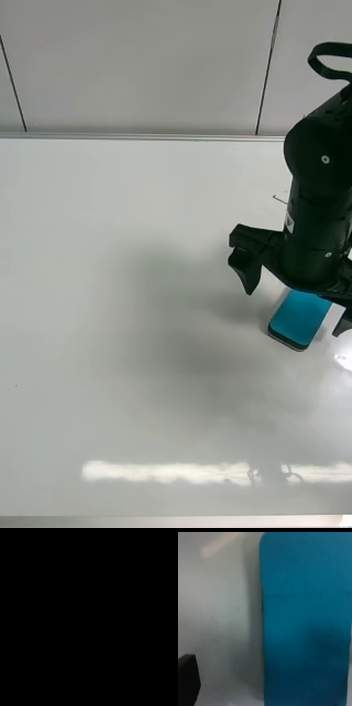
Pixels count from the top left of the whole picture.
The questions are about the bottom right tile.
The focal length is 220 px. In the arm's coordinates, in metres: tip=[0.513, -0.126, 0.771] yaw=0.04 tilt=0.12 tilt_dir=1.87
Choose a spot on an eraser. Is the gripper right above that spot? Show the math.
Eraser: pixel (309, 623)
Spot straight below the gripper: (292, 674)
Offset right in the picture ≈ 0.008 m
Offset up in the picture ≈ 0.030 m
Picture right, in the arm's axes = (cos(yaw), sin(yaw)) = (cos(0.04), sin(0.04)) = (0.999, 0.040)
Picture up, in the arm's axes = (-sin(yaw), cos(yaw)) = (-0.040, 0.999)
Move = offset right × picture right + offset up × picture up = 0.008 × (0.999, 0.040) + 0.030 × (-0.040, 0.999) = (0.007, 0.030) m
Target = tip + move = (0.513, -0.126) + (0.007, 0.030) = (0.520, -0.096) m
Length of the move = √(0.007² + 0.030²) = 0.031 m
Lined up (within 0.02 m)? 0.031 ≥ 0.02, so no
